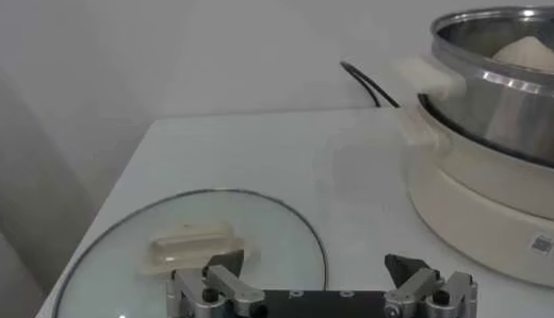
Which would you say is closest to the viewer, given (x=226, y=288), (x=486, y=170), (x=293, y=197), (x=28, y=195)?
(x=226, y=288)

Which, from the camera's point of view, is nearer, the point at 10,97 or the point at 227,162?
the point at 227,162

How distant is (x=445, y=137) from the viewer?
351 mm

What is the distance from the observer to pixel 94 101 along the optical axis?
681 mm

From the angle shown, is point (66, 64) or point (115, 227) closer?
point (115, 227)

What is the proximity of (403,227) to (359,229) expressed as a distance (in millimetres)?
57

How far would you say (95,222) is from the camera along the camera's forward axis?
46.0cm

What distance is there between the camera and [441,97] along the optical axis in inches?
12.94

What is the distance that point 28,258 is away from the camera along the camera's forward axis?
2.876 feet

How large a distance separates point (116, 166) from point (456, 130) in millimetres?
665

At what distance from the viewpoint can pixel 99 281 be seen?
14.77 inches

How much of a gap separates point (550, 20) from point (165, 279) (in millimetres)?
557

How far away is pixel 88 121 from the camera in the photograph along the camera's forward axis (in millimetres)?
702

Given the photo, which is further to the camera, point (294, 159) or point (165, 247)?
point (294, 159)

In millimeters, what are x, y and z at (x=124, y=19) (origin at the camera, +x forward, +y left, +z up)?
(611, 255, 233)

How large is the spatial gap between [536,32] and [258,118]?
1.512 ft

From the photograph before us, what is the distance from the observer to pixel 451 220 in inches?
15.19

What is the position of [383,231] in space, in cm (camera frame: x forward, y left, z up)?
(43.5, -13.5, -9.2)

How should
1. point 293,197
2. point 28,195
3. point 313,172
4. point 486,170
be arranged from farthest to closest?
point 28,195, point 313,172, point 293,197, point 486,170

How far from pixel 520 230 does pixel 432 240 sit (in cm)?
10.7

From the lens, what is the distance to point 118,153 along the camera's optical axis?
74.1 cm

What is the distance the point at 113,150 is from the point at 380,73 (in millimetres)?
561

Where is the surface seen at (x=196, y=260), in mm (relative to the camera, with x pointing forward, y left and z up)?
(355, 81, -102)
